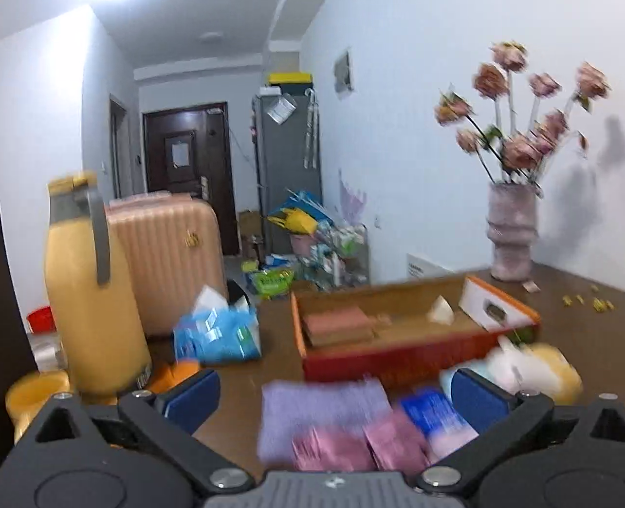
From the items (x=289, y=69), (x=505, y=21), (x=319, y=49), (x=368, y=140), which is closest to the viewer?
(x=505, y=21)

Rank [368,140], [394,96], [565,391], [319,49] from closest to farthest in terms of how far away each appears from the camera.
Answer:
[565,391], [394,96], [368,140], [319,49]

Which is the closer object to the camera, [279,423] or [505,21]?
[279,423]

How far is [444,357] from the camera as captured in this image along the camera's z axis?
41.0 cm

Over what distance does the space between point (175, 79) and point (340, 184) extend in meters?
3.16

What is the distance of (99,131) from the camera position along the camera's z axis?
9.008ft

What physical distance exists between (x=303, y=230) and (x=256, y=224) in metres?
1.76

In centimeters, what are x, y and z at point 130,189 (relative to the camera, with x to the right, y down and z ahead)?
(-212.0, -77.9, 381.4)

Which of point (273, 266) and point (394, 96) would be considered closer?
point (394, 96)

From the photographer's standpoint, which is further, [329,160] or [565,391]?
[329,160]

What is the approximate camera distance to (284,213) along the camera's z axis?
3089mm

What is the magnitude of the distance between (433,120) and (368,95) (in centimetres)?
74.6

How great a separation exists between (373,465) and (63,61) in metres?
3.30

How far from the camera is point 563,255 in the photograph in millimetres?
856

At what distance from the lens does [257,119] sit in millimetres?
3109

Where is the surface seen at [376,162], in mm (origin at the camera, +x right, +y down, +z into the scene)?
(372, -549, 2104)

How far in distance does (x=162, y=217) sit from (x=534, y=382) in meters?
0.59

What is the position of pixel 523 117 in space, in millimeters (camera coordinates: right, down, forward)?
(638, -438, 931)

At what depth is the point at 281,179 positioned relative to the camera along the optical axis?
323.1 cm

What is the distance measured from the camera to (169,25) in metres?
2.96

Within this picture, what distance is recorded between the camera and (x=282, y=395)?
370mm

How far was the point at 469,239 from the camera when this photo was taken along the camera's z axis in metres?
1.32

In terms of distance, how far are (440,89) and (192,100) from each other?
159.11 inches
